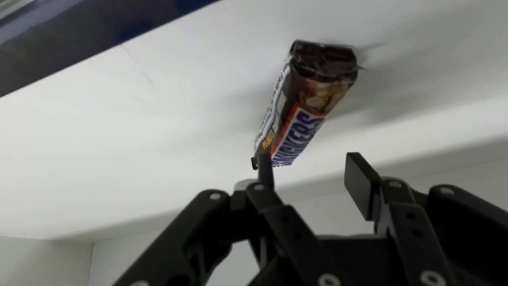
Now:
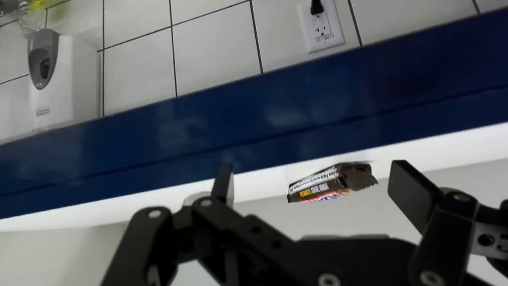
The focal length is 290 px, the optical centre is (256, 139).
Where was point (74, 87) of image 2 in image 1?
hidden
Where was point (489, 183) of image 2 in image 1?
out of view
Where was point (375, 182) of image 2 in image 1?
[364, 75]
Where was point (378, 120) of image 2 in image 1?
out of view
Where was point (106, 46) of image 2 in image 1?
hidden
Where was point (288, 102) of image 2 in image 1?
out of view
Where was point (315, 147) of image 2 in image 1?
out of view
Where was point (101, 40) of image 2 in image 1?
hidden
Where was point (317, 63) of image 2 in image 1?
out of view
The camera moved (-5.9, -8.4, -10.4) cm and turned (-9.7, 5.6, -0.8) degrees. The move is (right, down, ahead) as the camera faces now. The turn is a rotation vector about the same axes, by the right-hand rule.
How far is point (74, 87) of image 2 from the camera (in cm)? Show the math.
Match in image 1: hidden, so can't triangulate
Depth by eye: about 65.0 cm
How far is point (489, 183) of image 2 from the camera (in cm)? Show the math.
Match in image 1: out of view, so can't triangulate
Depth by eye: about 42.2 cm
